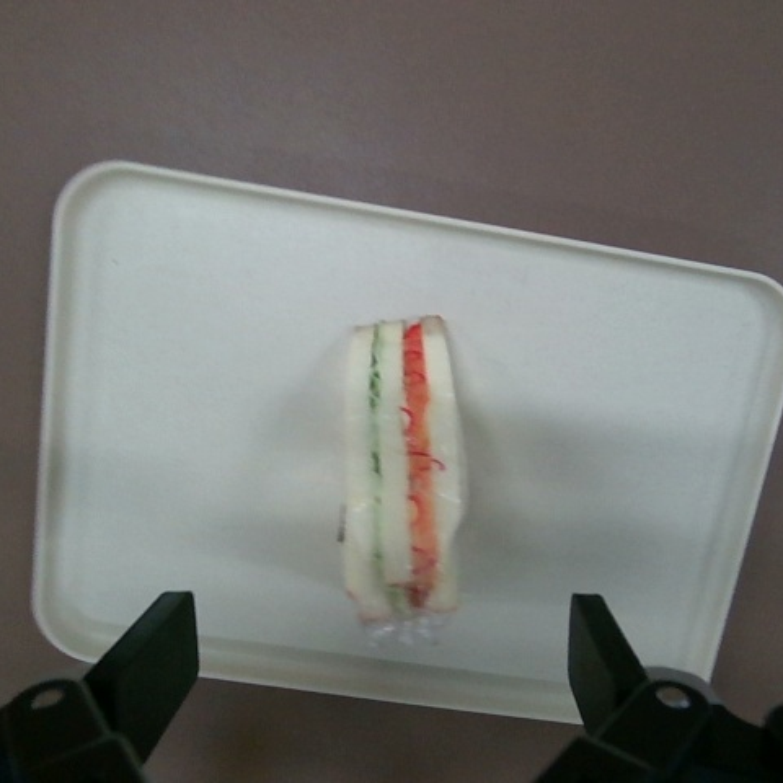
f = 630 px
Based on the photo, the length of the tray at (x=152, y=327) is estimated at 387 mm.
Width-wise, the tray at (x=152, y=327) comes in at 270 mm.
